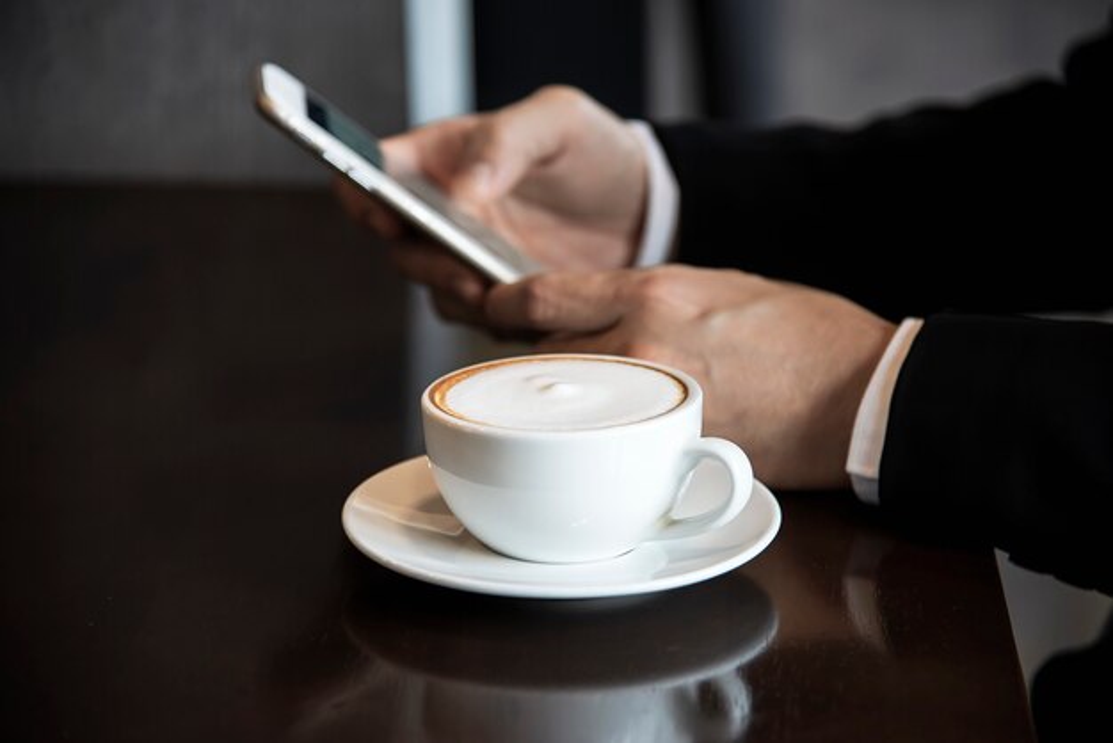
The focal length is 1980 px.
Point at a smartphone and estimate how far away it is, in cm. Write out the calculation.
Location: (377, 180)
Endpoints: (256, 77), (523, 276)
Size in pixels = √((523 − 256)² + (276 − 77)²) = 333 px
True size ≈ 14.9 cm
Depth = focal length × true size / size in pixels = 1980 × 14.9 / 333 = 88.6 cm
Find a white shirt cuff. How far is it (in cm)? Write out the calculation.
Location: (877, 415)
Endpoints: (857, 495), (907, 319)
Size in pixels = √((907 − 857)² + (495 − 319)²) = 183 px
True size ≈ 6.6 cm
Depth = focal length × true size / size in pixels = 1980 × 6.6 / 183 = 71.4 cm
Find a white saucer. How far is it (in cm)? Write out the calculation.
Location: (466, 564)
Endpoints: (345, 532), (761, 550)
Size in pixels = √((761 − 345)² + (550 − 532)²) = 416 px
True size ≈ 13.5 cm
Depth = focal length × true size / size in pixels = 1980 × 13.5 / 416 = 64.3 cm
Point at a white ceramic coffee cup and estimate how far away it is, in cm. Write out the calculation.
Location: (578, 475)
Endpoints: (432, 471), (752, 479)
Size in pixels = √((752 − 432)² + (479 − 471)²) = 320 px
True size ≈ 10.0 cm
Depth = focal length × true size / size in pixels = 1980 × 10.0 / 320 = 61.9 cm
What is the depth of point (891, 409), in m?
0.71
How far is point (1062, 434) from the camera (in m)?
0.69
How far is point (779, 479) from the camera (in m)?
0.74
